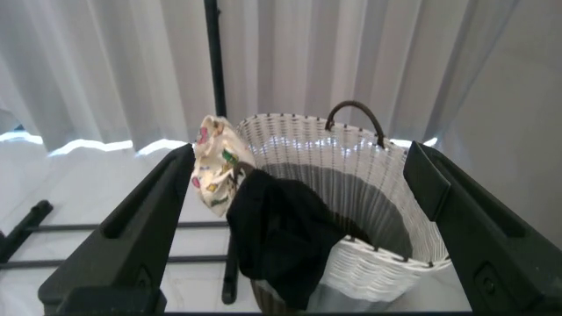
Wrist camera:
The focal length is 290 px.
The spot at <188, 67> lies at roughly 119.1 centimetres from the camera.
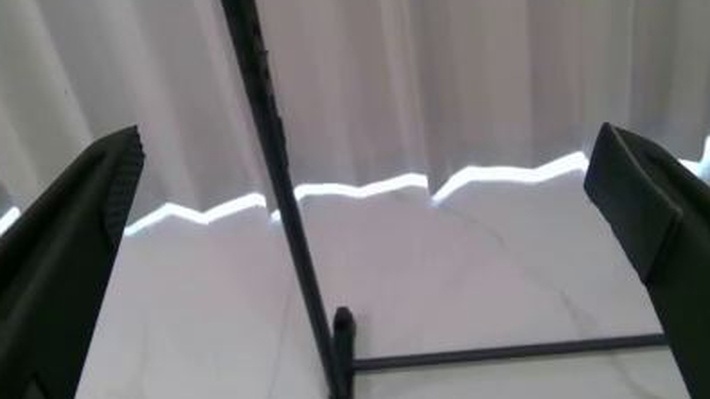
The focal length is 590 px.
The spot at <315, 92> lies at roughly 129.3 centimetres from the camera.
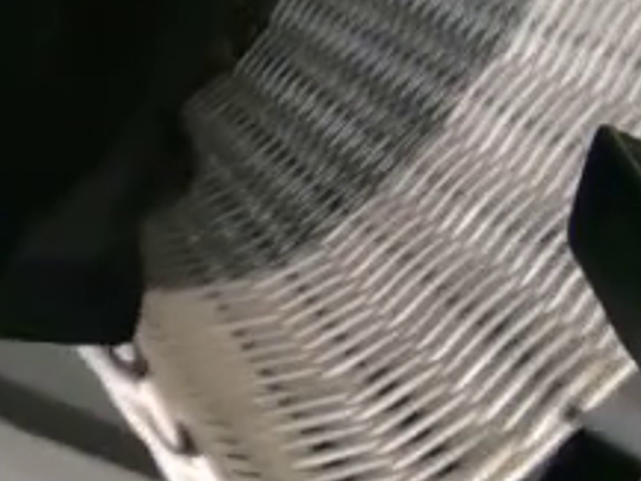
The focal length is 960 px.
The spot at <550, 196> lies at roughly 37.6 centimetres from the camera.
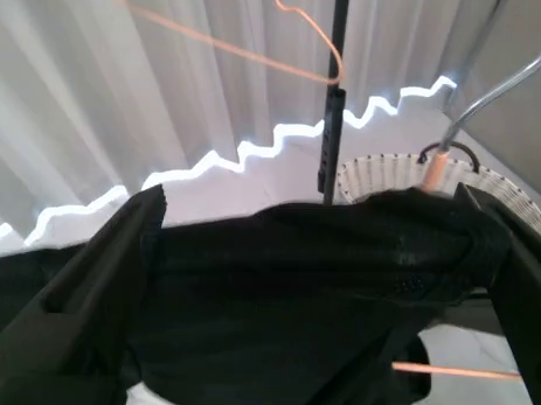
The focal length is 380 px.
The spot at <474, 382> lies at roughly 107.5 centimetres from the camera.
